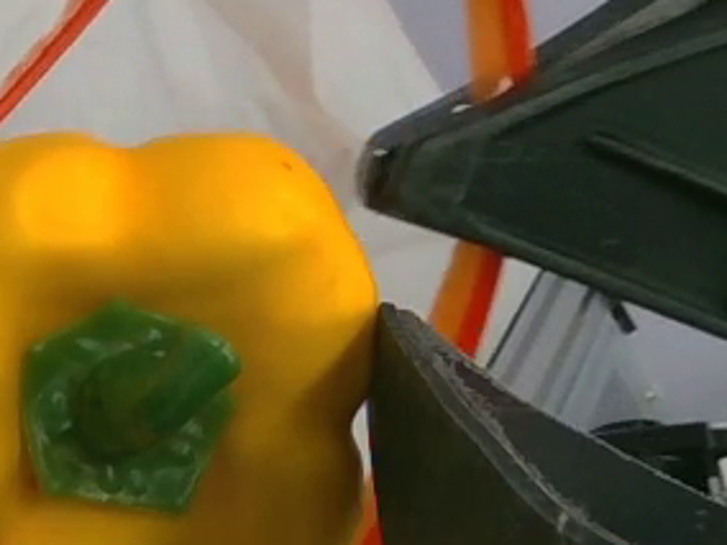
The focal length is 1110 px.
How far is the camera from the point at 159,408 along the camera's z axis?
0.130 m

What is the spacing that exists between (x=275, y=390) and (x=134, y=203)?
0.093 feet

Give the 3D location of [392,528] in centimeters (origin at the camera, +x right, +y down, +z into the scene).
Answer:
(0.3, 2.9, 13.2)

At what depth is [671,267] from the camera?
0.208 m

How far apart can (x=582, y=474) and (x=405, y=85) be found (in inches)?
26.55

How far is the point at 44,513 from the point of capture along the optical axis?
13.2 centimetres

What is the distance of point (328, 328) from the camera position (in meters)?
0.138

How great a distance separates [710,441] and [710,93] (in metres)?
0.376

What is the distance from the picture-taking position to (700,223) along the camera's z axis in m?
0.209

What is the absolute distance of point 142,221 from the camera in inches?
5.18

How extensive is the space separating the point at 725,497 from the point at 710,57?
0.381m

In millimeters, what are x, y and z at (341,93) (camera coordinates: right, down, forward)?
(-16, -111, 689)

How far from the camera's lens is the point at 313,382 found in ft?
0.452

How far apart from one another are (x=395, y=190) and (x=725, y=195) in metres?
0.061

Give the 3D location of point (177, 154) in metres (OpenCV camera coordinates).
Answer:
(-0.023, -0.015, 0.137)

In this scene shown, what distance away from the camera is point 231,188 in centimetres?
13.3

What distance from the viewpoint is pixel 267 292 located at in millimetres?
134

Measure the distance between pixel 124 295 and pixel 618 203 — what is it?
3.94 inches
